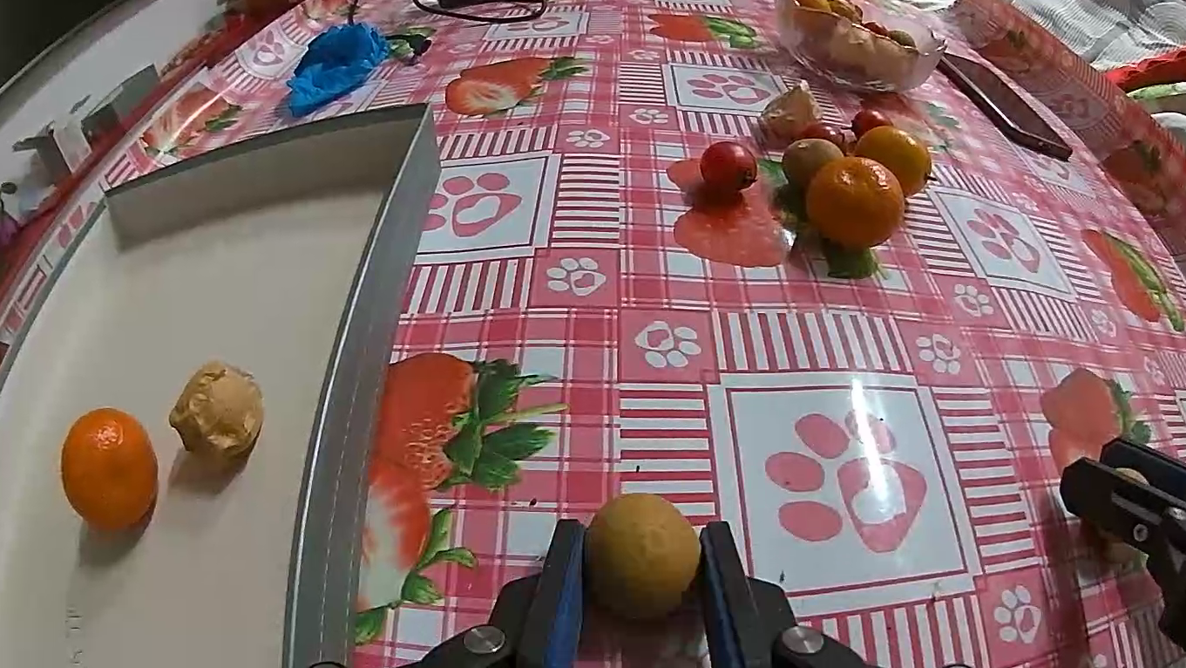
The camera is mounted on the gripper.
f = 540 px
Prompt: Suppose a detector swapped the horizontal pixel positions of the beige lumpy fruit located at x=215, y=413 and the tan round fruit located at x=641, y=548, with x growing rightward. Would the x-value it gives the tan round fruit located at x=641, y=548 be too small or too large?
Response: Too small

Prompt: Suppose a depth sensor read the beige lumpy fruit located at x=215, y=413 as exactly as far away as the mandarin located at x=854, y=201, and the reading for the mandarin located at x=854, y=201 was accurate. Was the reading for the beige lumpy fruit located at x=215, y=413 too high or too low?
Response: Too high

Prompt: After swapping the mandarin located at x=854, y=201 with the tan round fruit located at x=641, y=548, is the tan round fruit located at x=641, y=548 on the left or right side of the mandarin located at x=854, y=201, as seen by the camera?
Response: Right

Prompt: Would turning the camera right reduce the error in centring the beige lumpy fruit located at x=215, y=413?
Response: No

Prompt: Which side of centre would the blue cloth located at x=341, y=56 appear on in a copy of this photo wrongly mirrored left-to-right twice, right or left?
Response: Left

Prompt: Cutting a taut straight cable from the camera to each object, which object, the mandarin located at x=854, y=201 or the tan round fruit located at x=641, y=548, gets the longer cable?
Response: The mandarin

